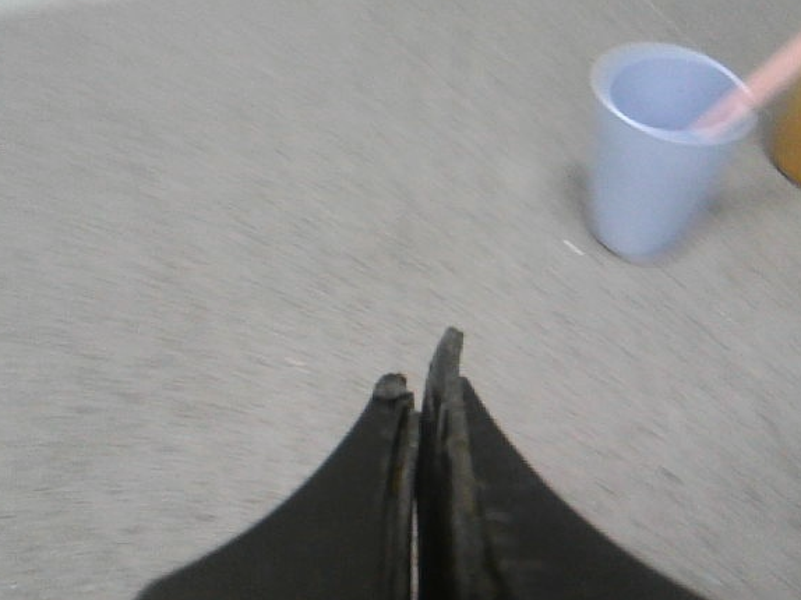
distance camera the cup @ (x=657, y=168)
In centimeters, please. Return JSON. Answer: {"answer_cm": 36.0}
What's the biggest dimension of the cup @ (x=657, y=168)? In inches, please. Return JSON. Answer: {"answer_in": 4.5}
